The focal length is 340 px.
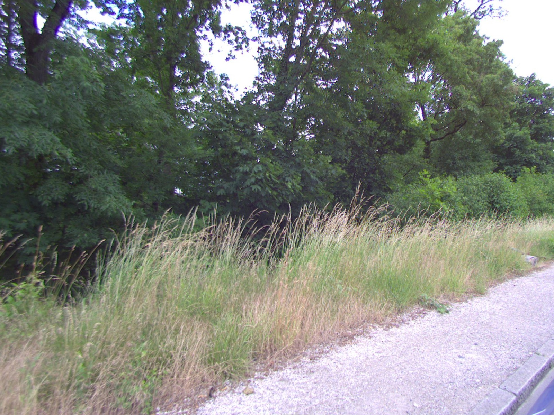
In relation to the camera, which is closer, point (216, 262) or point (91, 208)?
point (91, 208)

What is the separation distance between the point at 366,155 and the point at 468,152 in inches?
352

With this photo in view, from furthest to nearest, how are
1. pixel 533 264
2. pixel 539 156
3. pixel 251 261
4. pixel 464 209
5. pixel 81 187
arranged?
pixel 539 156 > pixel 251 261 > pixel 464 209 > pixel 533 264 > pixel 81 187

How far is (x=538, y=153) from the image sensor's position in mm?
21708

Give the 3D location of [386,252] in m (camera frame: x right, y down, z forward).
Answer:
(2.00, 0.79, 6.18)

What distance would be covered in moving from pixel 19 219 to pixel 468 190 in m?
12.2

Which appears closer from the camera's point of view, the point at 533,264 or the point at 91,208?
the point at 91,208

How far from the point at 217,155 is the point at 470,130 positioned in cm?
1819

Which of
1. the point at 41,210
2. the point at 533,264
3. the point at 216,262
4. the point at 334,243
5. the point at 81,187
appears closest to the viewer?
the point at 334,243

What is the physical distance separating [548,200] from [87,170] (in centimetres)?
2065

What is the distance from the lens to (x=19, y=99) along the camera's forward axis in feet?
18.0

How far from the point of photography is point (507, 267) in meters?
6.71

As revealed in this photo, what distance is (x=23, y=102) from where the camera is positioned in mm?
4821

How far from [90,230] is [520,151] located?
980 inches

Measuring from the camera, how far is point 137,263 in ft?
31.9

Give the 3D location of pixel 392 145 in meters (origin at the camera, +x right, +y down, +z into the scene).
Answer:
(4.32, -2.23, 12.57)

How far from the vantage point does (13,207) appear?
6.53 meters

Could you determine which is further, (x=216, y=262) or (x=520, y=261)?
(x=216, y=262)

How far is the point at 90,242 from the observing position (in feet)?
22.0

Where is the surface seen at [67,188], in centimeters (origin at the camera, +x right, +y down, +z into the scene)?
(-386, -33, 654)

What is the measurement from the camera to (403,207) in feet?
30.2

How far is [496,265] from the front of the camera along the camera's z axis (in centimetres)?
652

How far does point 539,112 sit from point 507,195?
60.5 feet
